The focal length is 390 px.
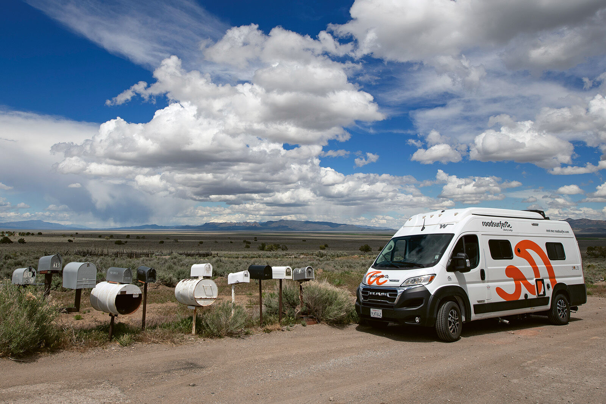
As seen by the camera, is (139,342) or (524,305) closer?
(139,342)

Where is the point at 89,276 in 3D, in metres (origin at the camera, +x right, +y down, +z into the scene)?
(-4.01, 1.40, 7.35)

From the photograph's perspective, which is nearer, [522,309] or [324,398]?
[324,398]

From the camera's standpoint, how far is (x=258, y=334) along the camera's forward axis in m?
8.46

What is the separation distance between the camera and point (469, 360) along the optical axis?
260 inches

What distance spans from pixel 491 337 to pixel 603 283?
55.3ft

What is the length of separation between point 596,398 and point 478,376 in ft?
4.62

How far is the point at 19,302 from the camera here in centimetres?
635

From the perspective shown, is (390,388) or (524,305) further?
(524,305)

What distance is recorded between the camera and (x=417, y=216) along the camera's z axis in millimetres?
9828

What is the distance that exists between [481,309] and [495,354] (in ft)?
5.09

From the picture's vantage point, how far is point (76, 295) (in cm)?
741

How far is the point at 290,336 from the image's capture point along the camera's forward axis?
836 cm

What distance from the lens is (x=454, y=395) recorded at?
5098mm

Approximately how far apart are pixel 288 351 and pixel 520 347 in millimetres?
4488

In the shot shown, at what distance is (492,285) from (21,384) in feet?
28.4

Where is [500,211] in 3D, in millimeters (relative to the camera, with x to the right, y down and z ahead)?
(4791, 221, 9492)

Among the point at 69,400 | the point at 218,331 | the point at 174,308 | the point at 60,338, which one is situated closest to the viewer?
the point at 69,400

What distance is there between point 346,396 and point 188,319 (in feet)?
15.7

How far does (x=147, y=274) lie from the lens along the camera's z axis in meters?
7.28

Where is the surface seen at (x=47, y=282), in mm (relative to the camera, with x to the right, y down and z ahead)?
(-5132, 1618, 7836)

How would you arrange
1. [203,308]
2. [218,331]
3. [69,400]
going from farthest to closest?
[203,308] > [218,331] > [69,400]

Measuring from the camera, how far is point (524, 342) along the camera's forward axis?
26.2 ft
